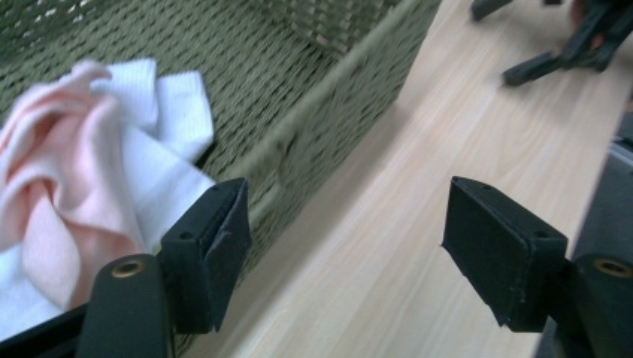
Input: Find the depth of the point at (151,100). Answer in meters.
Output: 0.225 meters
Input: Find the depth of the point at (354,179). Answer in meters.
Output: 0.244 meters
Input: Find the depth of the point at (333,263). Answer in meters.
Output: 0.217 meters
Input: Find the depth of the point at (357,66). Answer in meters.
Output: 0.137 meters
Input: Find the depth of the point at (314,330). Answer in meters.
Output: 0.200 meters
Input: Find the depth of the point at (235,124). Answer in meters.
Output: 0.247 meters
